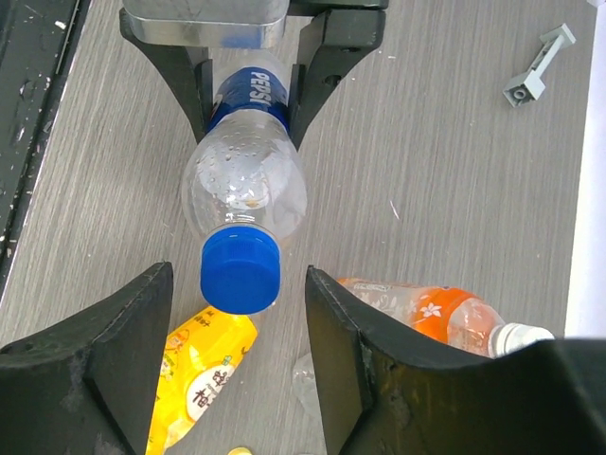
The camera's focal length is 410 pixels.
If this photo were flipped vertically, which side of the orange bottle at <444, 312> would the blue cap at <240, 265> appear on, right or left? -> left
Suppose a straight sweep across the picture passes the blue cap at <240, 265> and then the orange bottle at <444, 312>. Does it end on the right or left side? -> right
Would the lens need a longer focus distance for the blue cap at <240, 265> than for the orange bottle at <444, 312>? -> no
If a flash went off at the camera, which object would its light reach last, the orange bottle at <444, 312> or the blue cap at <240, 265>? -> the orange bottle
